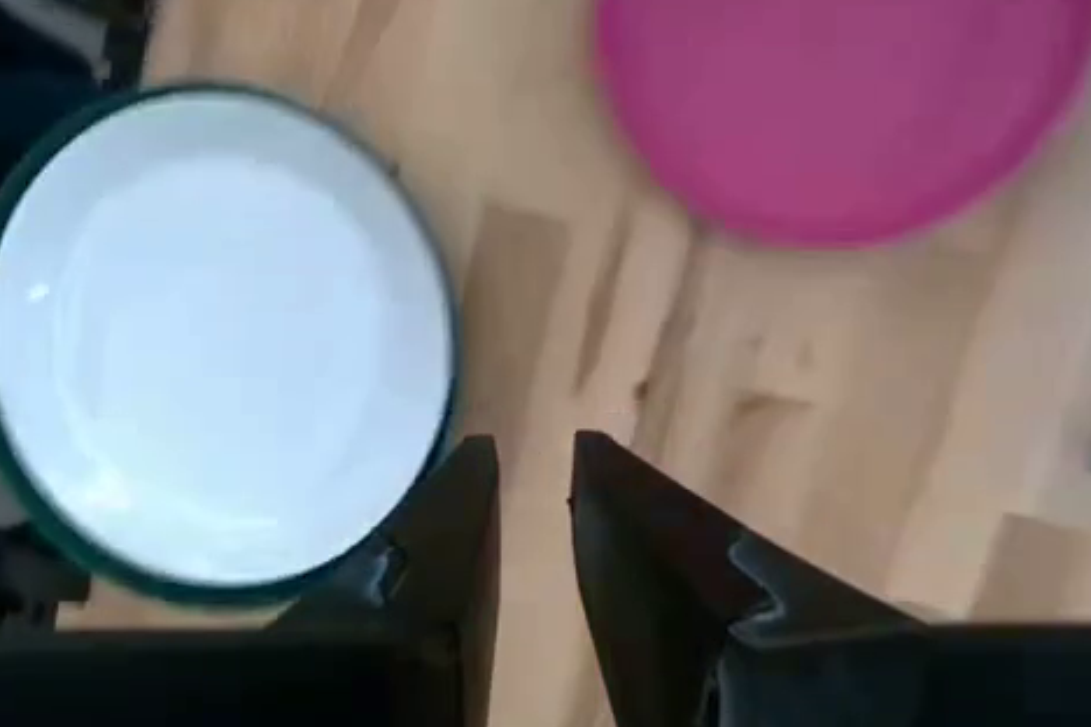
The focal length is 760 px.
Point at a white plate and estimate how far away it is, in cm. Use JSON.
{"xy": [213, 364], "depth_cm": 38.6}
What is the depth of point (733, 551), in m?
0.070
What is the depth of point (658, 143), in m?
0.345
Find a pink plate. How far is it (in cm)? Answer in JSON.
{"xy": [845, 66], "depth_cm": 32.9}
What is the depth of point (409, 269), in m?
0.358
